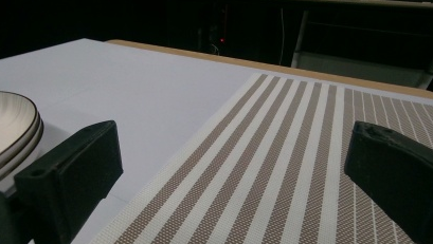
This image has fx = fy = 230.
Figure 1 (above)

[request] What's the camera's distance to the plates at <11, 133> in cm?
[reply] 22.5
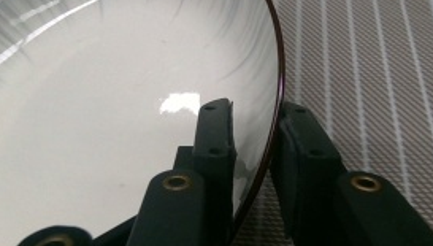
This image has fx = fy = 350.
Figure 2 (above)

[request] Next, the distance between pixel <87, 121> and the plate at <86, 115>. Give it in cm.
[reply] 0.4
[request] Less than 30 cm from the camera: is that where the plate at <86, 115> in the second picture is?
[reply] yes
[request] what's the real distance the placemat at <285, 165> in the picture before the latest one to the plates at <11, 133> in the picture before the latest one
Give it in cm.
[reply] 27.1
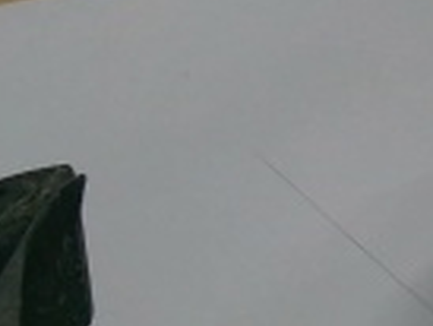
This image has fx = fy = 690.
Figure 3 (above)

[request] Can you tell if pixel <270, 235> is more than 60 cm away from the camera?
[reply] no
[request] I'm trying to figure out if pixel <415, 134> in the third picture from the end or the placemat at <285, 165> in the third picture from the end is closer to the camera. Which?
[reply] placemat at <285, 165> in the third picture from the end
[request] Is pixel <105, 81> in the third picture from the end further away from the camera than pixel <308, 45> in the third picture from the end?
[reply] no
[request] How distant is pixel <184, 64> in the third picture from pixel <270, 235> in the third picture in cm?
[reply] 13.9
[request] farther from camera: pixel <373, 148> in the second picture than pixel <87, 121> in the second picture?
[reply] no
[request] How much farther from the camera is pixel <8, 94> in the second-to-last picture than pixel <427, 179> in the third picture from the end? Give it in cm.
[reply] 11.8
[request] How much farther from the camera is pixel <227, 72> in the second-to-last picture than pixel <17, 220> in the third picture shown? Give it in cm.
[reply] 6.3
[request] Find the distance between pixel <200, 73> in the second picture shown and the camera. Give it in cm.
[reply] 14.8
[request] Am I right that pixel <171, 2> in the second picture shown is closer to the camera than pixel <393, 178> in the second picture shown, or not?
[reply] no
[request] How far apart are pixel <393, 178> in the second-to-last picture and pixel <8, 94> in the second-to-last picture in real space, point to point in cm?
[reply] 18.2
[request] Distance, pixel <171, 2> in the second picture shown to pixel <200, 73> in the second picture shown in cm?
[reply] 4.9
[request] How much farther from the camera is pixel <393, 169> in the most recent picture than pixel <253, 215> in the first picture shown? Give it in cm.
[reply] 10.2
